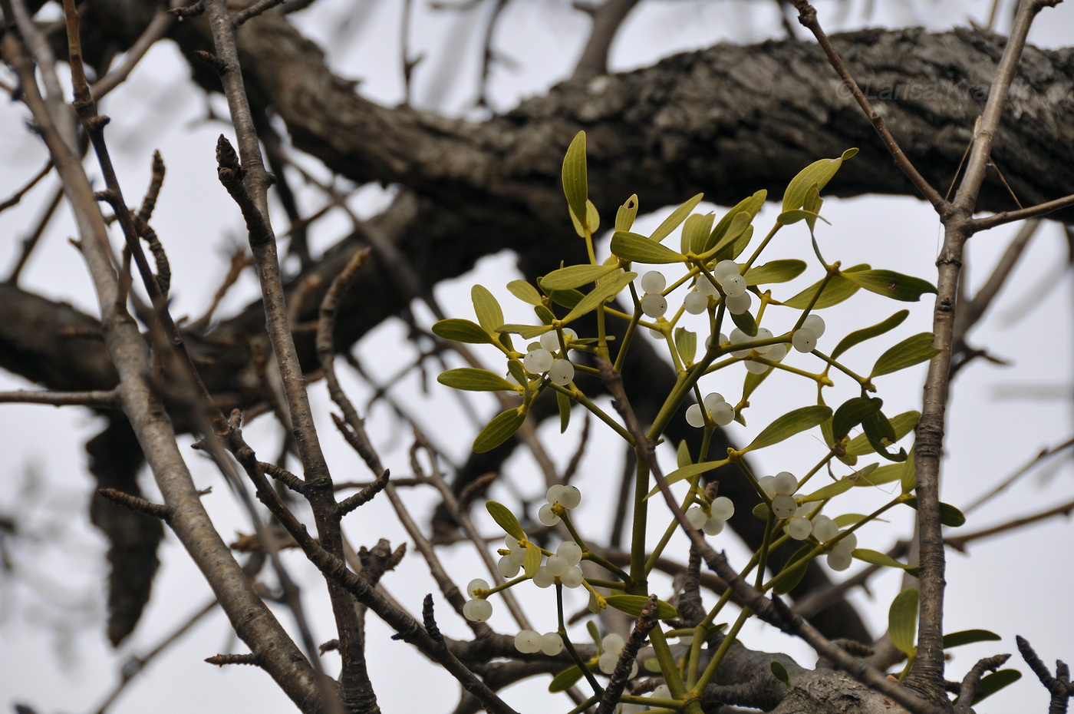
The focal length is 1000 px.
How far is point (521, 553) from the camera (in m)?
0.376
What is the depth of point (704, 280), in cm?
35.7
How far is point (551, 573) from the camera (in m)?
0.367
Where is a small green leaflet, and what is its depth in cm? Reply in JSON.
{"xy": [576, 176], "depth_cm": 37.6}
